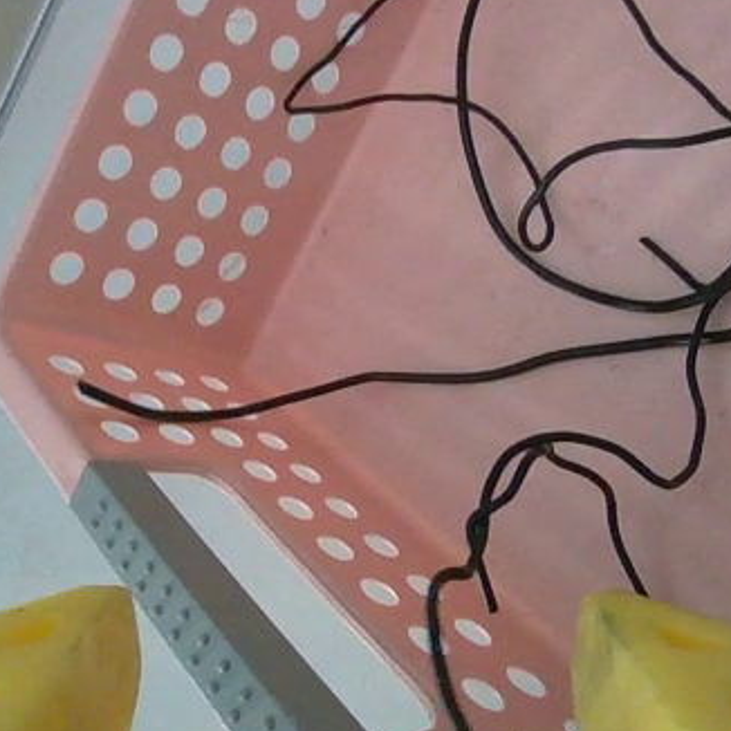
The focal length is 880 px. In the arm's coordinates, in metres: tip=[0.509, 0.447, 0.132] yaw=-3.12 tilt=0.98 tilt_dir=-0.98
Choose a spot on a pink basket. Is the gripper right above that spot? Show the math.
Pink basket: pixel (220, 252)
Going straight down, the gripper lands at: (691, 613)
Offset right in the image ≈ -0.111 m
Offset up in the image ≈ 0.094 m
Image right, in the arm's axes = (cos(yaw), sin(yaw)) = (cos(-3.12), sin(-3.12)) = (-1.000, -0.022)
Image up, in the arm's axes = (-sin(yaw), cos(yaw)) = (0.022, -1.000)
Move = offset right × image right + offset up × image up = -0.111 × (-1.000, -0.022) + 0.094 × (0.022, -1.000) = (0.113, -0.092) m
Goal = tip + move = (0.509, 0.447) + (0.113, -0.092) = (0.622, 0.355) m
Distance to move = √(0.113² + (-0.092)²) = 0.146 m
Lined up (within 0.02 m)? 0.146 ≥ 0.02, so no
